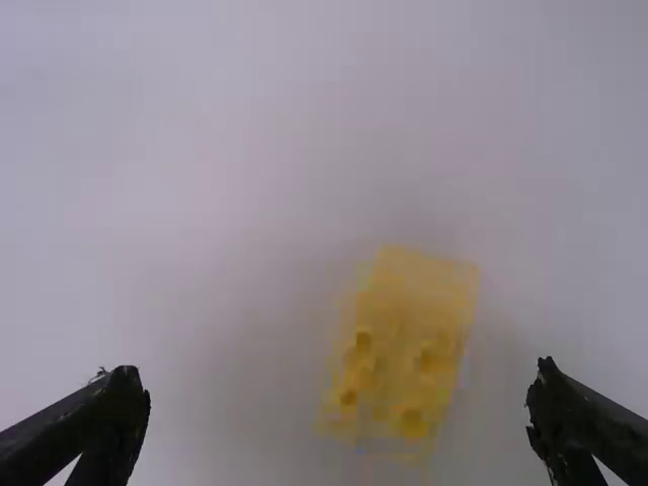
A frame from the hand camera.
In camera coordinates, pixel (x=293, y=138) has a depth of 13.9 centimeters.
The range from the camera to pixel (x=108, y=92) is 15.3 centimeters.
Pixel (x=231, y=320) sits 14.1 centimeters from the camera.
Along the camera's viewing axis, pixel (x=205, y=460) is 14.1 centimeters out.
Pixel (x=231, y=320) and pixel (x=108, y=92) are 10.1 centimeters apart.
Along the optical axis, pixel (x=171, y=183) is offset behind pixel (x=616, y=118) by 2.7 centimeters.
